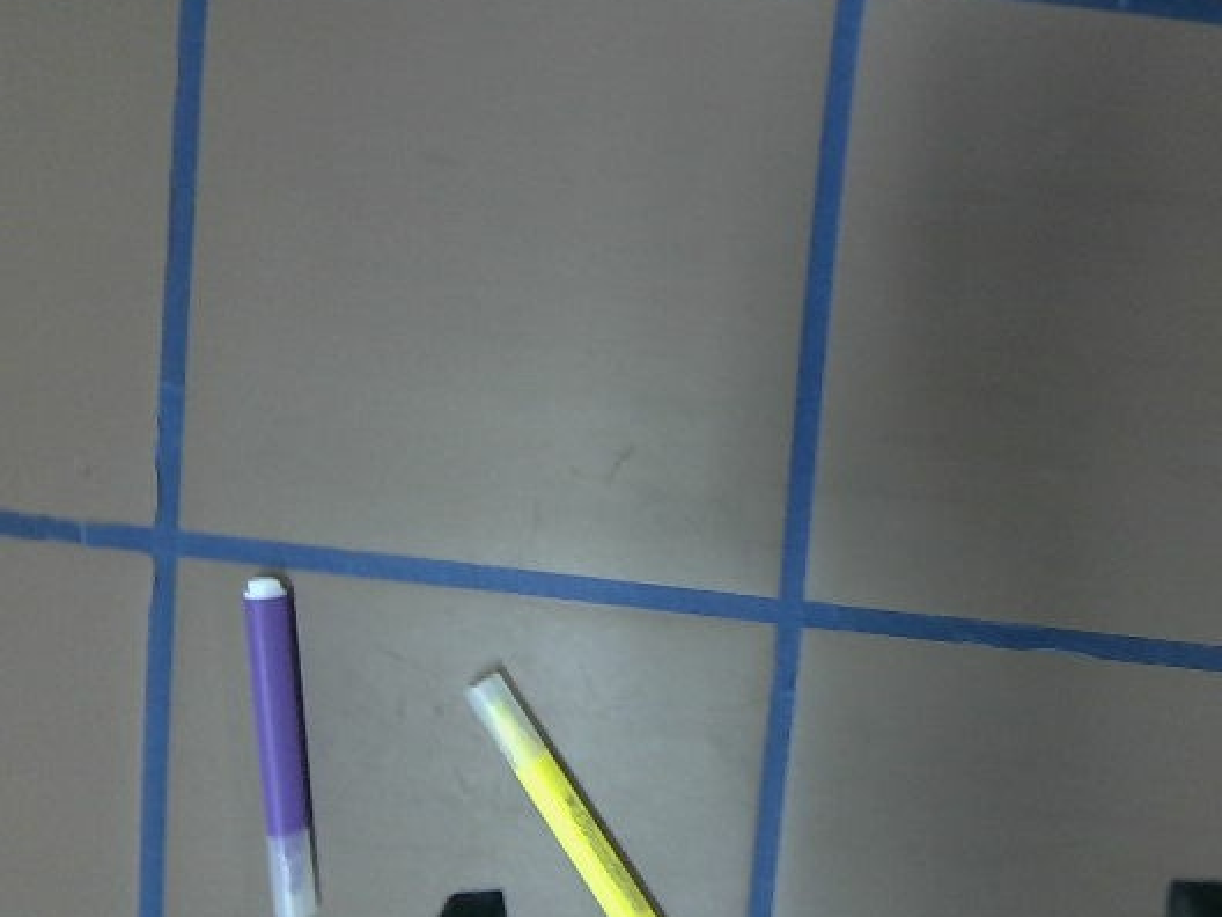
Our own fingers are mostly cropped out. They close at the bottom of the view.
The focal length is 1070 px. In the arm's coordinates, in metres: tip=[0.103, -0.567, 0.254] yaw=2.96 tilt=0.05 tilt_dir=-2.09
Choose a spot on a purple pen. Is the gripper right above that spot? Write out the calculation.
Purple pen: pixel (264, 603)
Spot straight below the gripper: (774, 626)
Gap right in the image ≈ -0.194 m
Gap up in the image ≈ 0.014 m
Image right, in the arm's axes = (cos(yaw), sin(yaw)) = (cos(2.96), sin(2.96)) = (-0.984, 0.181)
Image up, in the arm's axes = (-sin(yaw), cos(yaw)) = (-0.181, -0.984)
Move = gap right × image right + gap up × image up = -0.194 × (-0.984, 0.181) + 0.014 × (-0.181, -0.984) = (0.188, -0.049) m
Target = tip + move = (0.103, -0.567) + (0.188, -0.049) = (0.291, -0.616) m
Length of the move = √(0.188² + (-0.049)²) = 0.194 m
Lined up (within 0.02 m)? 0.194 ≥ 0.02, so no
